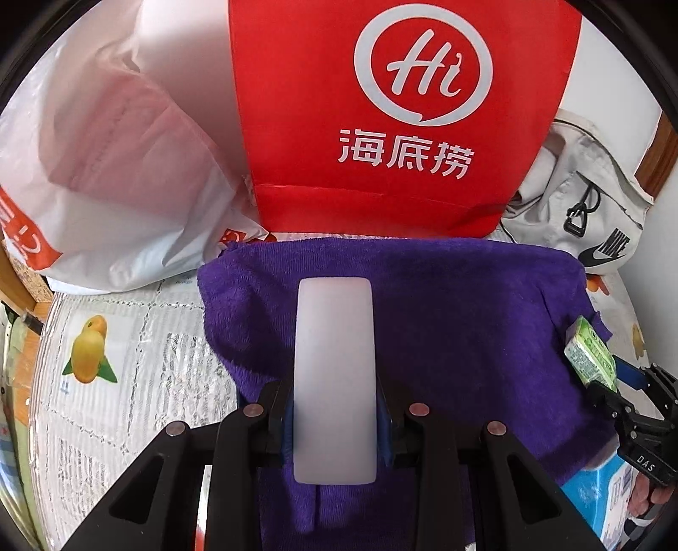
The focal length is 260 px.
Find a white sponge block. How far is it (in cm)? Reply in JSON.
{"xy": [335, 373], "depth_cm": 8.8}
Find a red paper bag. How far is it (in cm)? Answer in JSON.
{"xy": [401, 115], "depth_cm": 12.9}
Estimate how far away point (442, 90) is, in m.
0.11
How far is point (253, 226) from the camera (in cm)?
22.0
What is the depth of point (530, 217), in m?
0.22
